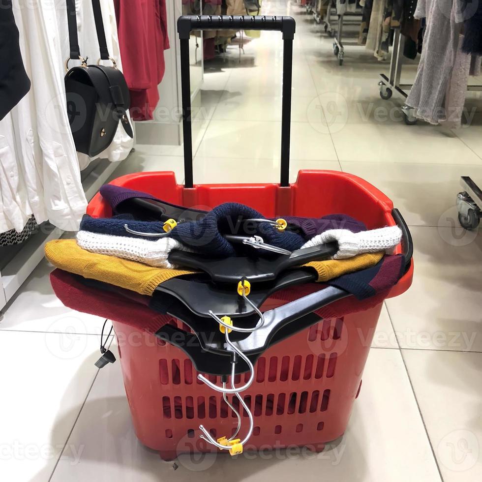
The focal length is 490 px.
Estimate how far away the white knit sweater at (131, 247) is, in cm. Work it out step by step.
Edge pixels: (76, 237), (187, 250)
Real size: about 13.6 cm
Apparent size = sqrt((187 - 76)^2 + (250 - 237)^2) = 112 px
Depth = focal length * real size / apparent size = 490 * 13.6 / 112 = 59.5 cm
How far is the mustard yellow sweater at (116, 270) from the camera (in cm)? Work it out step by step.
Edge pixels: (45, 245), (169, 279)
Real size: about 15.1 cm
Apparent size = sqrt((169 - 45)^2 + (279 - 245)^2) = 129 px
Depth = focal length * real size / apparent size = 490 * 15.1 / 129 = 57.4 cm
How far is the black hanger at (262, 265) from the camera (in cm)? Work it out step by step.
Edge pixels: (168, 259), (336, 251)
Real size: about 20.1 cm
Apparent size = sqrt((336 - 168)^2 + (259 - 251)^2) = 168 px
Depth = focal length * real size / apparent size = 490 * 20.1 / 168 = 58.6 cm
